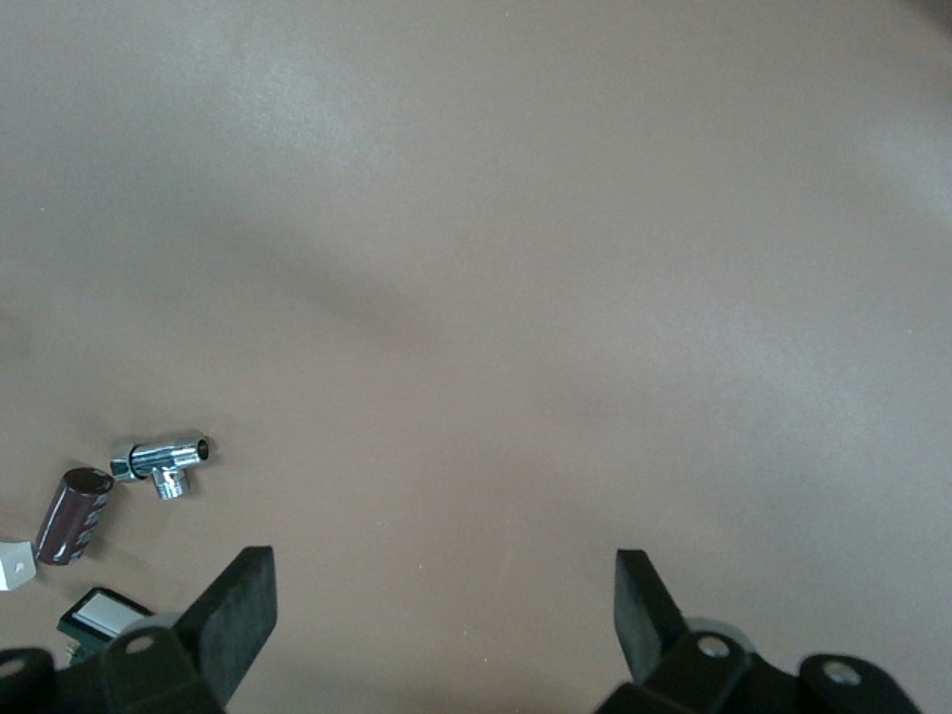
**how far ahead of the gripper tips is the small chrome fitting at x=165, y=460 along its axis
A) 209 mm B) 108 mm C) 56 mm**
A

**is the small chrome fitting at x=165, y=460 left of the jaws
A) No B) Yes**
B

